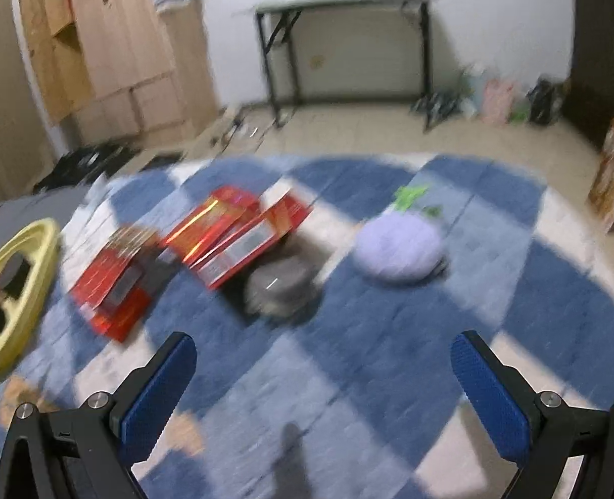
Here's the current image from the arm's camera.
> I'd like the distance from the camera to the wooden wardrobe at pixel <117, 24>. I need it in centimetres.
Around 123.3 centimetres.
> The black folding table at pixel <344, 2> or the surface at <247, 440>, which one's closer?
Going with the surface at <247, 440>.
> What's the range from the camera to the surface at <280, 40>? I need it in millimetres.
1536 millimetres from the camera.
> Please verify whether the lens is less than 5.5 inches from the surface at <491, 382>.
yep
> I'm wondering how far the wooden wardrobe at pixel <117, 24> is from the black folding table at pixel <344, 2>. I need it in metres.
~1.332 metres
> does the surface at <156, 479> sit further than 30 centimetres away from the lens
nope
